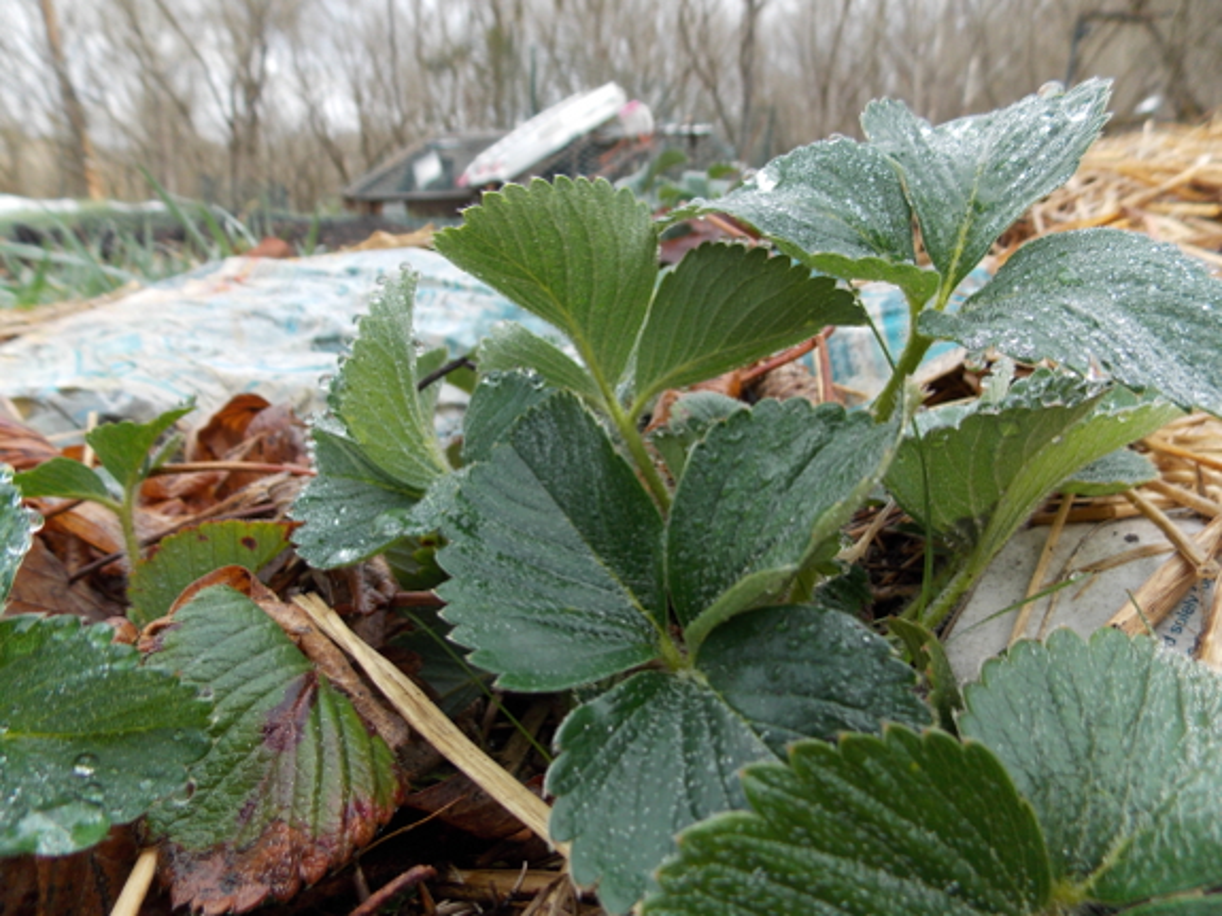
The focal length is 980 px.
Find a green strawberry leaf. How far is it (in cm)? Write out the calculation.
Pixel: (1014, 453)
Opposite edges: (900, 502), (1161, 400)
Size in the image = sqrt((1161 - 900)**2 + (502 - 400)**2) = 280 px
True size ~ 4.9 cm
Distance = focal length * true size / size in the image = 980 * 4.9 / 280 = 17.1 cm
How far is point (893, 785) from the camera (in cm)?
12.6
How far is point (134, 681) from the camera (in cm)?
15.7
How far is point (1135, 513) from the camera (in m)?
0.231
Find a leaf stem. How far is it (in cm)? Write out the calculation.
Pixel: (638, 453)
Opposite edges: (604, 394), (668, 509)
Size in the image = sqrt((668 - 604)**2 + (509 - 394)**2) = 132 px
True size ~ 2.8 cm
Distance = focal length * true size / size in the image = 980 * 2.8 / 132 = 20.8 cm
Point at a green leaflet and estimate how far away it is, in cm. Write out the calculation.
Pixel: (264, 761)
Opposite edges: (234, 591), (285, 897)
Size in the image = sqrt((285 - 234)**2 + (897 - 591)**2) = 310 px
True size ~ 5.6 cm
Distance = focal length * true size / size in the image = 980 * 5.6 / 310 = 17.7 cm
